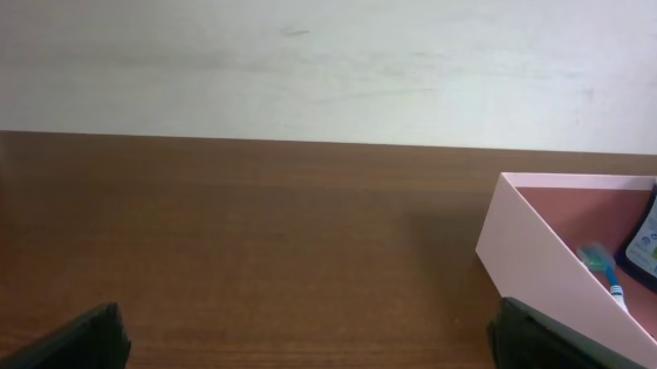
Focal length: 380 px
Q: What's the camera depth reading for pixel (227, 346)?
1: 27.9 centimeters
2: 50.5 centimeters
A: 1
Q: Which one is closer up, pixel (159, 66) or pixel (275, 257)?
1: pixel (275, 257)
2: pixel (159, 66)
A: 1
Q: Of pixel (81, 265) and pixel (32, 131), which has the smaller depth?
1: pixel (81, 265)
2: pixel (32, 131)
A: 1
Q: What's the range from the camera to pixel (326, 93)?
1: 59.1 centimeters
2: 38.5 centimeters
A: 1
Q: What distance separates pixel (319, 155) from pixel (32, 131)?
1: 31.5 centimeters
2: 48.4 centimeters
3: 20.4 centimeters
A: 2
